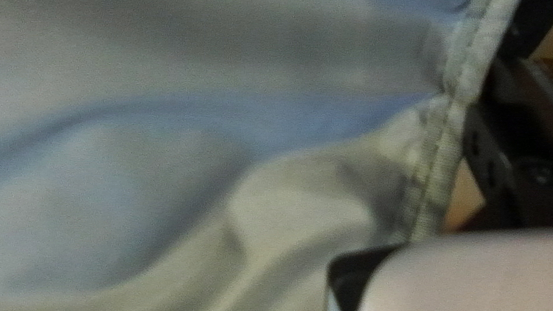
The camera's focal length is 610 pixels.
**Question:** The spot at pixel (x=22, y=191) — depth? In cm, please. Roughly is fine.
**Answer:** 13cm

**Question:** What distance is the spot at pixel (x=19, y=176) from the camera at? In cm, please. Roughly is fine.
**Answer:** 13cm

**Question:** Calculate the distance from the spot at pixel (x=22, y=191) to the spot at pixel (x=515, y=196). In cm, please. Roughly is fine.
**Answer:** 10cm

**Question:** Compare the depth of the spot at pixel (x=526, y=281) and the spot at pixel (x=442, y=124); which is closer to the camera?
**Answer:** the spot at pixel (x=526, y=281)

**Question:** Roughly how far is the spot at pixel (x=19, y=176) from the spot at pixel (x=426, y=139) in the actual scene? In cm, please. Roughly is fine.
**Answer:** 9cm

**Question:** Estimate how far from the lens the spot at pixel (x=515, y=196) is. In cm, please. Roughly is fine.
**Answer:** 11cm

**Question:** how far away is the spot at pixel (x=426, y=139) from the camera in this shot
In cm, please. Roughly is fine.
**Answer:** 14cm

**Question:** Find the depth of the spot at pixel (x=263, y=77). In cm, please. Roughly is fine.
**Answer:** 13cm

